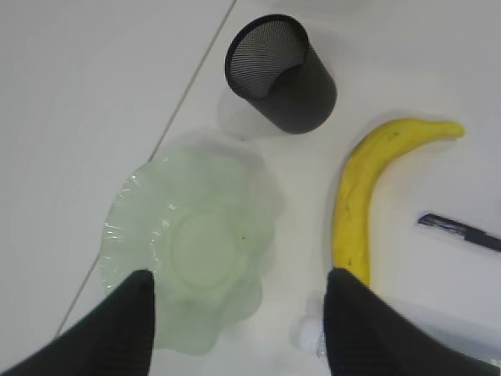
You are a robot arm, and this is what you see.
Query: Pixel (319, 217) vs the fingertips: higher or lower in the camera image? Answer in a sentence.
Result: In the camera image, pixel (319, 217) appears higher than the fingertips.
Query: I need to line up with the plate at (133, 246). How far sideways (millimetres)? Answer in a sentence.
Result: Taken left-right from the claw, the plate at (133, 246) is located 124 mm to the left.
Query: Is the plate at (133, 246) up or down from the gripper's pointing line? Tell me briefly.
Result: The gripper should go down.
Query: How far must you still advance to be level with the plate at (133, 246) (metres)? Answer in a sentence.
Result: Ignoring sideways offset, the plate at (133, 246) is ahead of the fingertips along the gripper's pointing direction by 0.347 m.
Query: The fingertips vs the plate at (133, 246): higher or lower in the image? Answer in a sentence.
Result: The fingertips are lower in the image.
